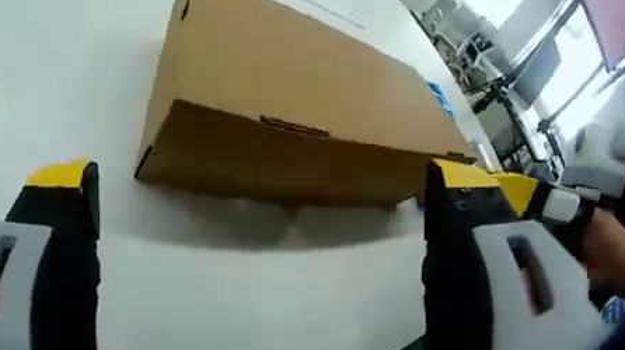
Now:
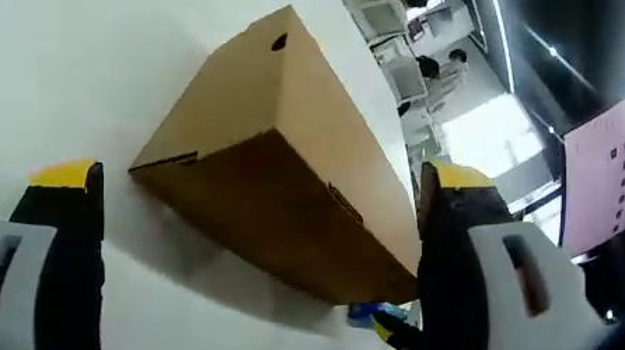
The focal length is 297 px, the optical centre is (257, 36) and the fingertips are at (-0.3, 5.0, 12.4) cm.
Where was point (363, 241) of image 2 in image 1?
[351, 149]
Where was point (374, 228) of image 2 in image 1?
[357, 130]
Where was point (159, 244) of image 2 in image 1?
[183, 222]
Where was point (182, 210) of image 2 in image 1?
[190, 185]
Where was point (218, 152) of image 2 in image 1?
[164, 128]
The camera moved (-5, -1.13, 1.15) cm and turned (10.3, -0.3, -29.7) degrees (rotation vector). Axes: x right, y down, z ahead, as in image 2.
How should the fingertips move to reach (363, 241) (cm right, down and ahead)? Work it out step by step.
Same point in image 1: (351, 149)
Lens distortion: too large to triangulate
Depth by eye ≈ 13.4 cm
Right of the camera ≈ 6.2 cm
Down from the camera ≈ 11.9 cm
Offset = (right, down, depth) - fingertips = (6.2, 11.9, 13.4) - (-0.3, 5.0, 12.4) = (6.5, 6.9, 1.0) cm
Would closing now pinch that exact spot? no
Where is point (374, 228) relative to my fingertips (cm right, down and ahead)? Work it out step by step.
Same point in image 1: (357, 130)
Lens distortion: too large to triangulate
Depth by eye ≈ 13.7 cm
Right of the camera ≈ 6.9 cm
Down from the camera ≈ 11.3 cm
Offset = (right, down, depth) - fingertips = (6.9, 11.3, 13.7) - (-0.3, 5.0, 12.4) = (7.2, 6.3, 1.3) cm
Would closing now pinch that exact spot? no
